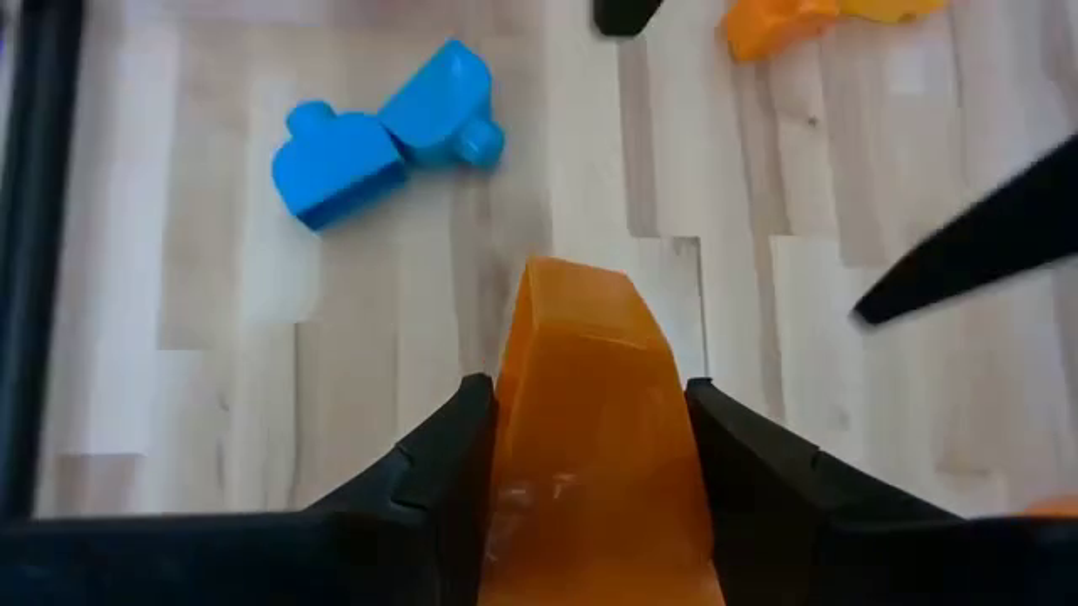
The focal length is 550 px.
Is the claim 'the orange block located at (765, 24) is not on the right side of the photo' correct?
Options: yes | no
no
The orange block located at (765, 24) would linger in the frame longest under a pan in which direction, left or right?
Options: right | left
right
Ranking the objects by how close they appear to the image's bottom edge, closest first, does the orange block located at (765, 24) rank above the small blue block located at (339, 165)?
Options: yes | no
no
